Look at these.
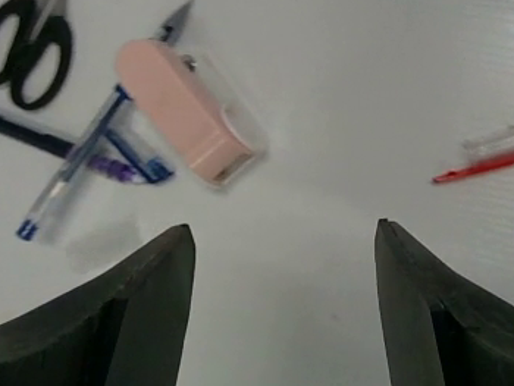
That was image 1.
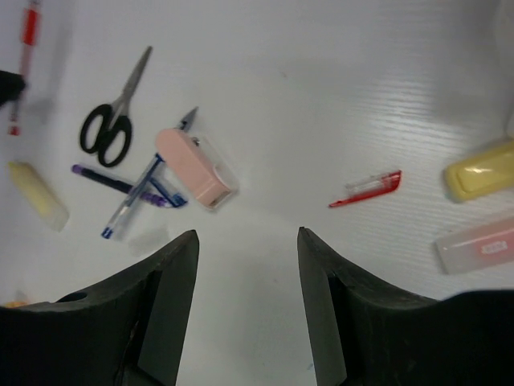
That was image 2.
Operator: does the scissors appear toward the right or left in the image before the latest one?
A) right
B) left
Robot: B) left
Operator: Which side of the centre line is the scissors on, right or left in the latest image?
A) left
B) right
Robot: A) left
